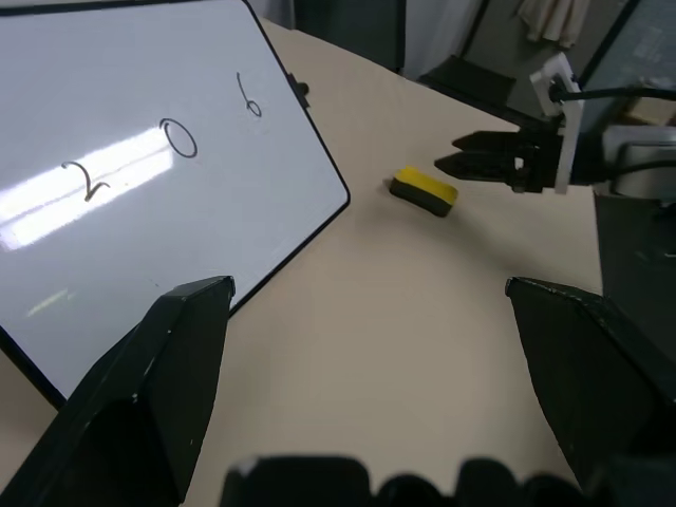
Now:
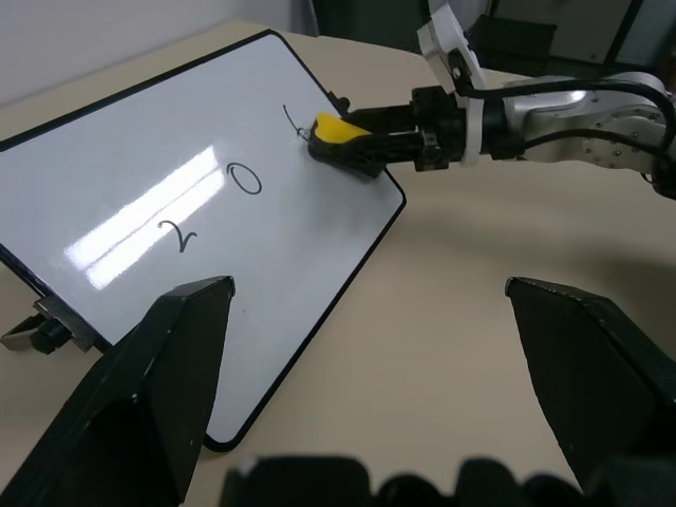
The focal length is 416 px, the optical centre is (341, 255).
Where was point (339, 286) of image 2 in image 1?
[265, 273]
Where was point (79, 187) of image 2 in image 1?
out of view
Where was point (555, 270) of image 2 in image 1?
[484, 293]
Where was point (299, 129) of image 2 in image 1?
[250, 102]
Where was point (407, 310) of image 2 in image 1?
[332, 308]
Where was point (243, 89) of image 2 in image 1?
[197, 45]
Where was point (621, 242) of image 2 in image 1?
[548, 276]
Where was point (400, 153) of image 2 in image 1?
moved
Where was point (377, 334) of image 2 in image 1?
[297, 329]
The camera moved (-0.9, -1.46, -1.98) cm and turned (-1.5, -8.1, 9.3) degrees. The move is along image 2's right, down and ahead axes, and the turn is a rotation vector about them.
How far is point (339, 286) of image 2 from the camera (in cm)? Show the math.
Match in image 1: (265, 273)
Lens distortion: small
Corrected for the turn = (265, 273) rotated by (1.5, 8.1, -9.3) degrees = (327, 269)
Shift in y = 269 − 286 = -17 px
Pixels from centre = 269 − 255 = 14 px
Depth = (focal length × move down − pixels from centre × move ahead) ÷ shift = (416 × (-1.46) − 14 × (-1.98)) ÷ (-17) = (-607.36 − (-27.72)) ÷ (-17) = -579.64 ÷ (-17) = 34.1 cm
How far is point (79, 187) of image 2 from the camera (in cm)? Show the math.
Match in image 1: out of view, so can't triangulate
Depth ≈ 24.4 cm
